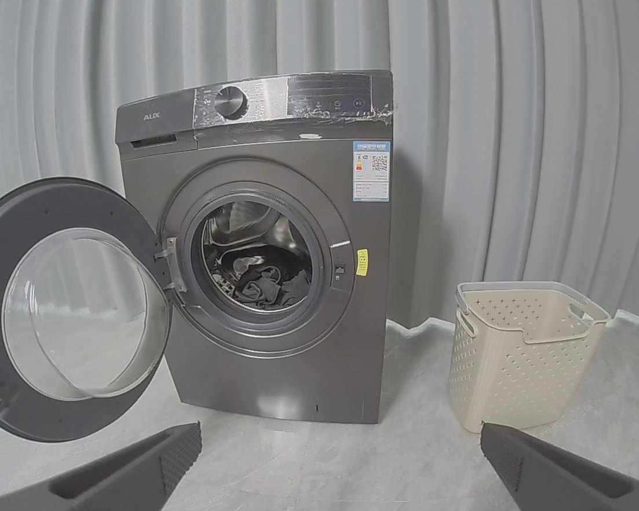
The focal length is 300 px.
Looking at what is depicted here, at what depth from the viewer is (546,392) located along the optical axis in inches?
23.69

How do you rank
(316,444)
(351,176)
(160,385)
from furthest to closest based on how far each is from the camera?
(160,385)
(316,444)
(351,176)

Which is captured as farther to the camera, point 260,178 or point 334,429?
point 334,429

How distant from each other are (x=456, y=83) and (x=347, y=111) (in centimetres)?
71.1

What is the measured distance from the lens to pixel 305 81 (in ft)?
1.66

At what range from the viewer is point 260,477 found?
0.60 metres

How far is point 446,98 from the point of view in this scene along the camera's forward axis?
967 millimetres

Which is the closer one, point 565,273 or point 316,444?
point 316,444

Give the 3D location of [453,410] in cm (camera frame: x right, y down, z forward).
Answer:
(38.9, 44.8, 75.6)

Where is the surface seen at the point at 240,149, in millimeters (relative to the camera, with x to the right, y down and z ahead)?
(-151, -203, 554)

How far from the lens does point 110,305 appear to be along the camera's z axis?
1.40m

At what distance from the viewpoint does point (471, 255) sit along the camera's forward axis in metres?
1.11

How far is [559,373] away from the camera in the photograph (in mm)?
583

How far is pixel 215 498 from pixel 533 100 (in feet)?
5.09

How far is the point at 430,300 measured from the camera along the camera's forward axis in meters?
1.19

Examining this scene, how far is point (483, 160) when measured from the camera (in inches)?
39.05

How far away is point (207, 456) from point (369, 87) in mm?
911

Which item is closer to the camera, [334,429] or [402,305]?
[334,429]

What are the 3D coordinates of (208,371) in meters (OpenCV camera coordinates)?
(-0.299, 0.307, 0.746)

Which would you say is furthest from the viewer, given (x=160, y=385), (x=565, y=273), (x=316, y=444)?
(x=565, y=273)

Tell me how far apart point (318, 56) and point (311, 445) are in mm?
1198

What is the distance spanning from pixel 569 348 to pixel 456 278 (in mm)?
597

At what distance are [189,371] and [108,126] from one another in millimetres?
1080
